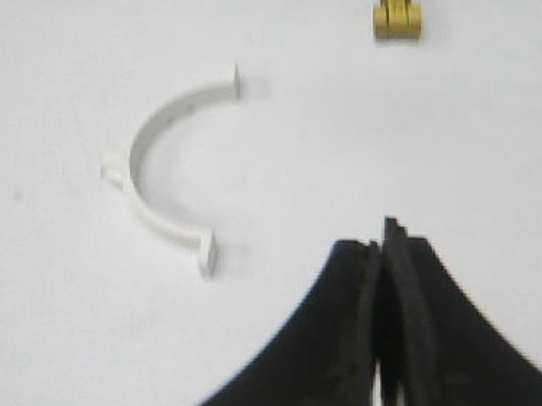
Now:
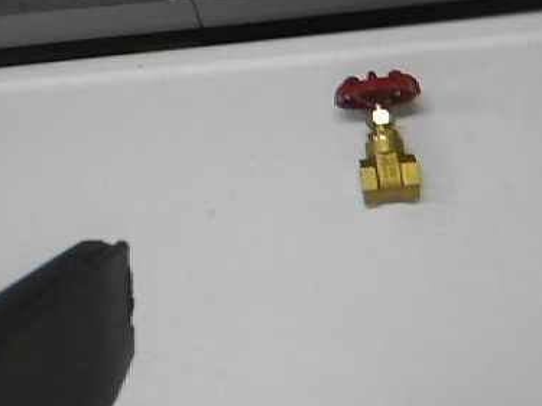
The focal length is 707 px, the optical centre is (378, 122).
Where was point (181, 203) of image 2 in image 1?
[228, 37]
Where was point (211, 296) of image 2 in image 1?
[245, 98]
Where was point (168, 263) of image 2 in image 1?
[213, 75]
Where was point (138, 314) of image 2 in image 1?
[185, 105]
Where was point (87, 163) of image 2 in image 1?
[156, 7]
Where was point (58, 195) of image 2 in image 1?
[131, 25]
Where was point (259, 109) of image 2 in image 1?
out of view
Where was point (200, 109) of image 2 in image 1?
out of view
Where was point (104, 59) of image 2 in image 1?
out of view
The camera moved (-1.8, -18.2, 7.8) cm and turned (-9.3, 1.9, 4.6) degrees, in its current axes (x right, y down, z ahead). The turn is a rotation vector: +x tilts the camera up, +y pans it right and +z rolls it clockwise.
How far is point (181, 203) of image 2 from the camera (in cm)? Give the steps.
Same point in image 1: (228, 37)
Lens distortion: small
With the camera's turn undone = (228, 37) rotated by (9.3, -1.9, -4.6) degrees = (187, -70)
Shift in y = -70 - 203 = -273 px
Pixels from centre = -70 - 122 = -192 px
Depth = (focal length * move down - pixels from centre * move ahead) / shift = (707 * (-18.2) - (-192) * 7.8) / (-273) = (-12867.4 - (-1497.6)) / (-273) = -11369.8 / (-273) = 41.6 cm
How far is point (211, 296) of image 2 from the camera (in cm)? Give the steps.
Same point in image 1: (245, 98)
Lens distortion: small
With the camera's turn undone = (245, 98) rotated by (9.3, -1.9, -4.6) degrees = (212, -7)
Shift in y = -7 - 296 = -303 px
Pixels from centre = -7 - 122 = -129 px
Depth = (focal length * move down - pixels from centre * move ahead) / shift = (707 * (-18.2) - (-129) * 7.8) / (-303) = (-12867.4 - (-1006.2)) / (-303) = -11861.2 / (-303) = 39.1 cm
